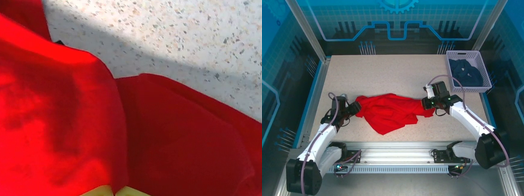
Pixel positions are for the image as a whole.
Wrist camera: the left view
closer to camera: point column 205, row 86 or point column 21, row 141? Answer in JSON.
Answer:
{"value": "point column 21, row 141"}
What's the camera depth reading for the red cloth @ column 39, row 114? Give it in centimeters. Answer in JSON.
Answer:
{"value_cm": 14.6}
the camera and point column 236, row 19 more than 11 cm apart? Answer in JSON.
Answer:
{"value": true}
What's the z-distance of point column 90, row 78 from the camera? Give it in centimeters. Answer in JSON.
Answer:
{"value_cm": 17.0}
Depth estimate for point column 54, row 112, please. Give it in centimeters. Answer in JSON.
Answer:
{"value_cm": 14.8}
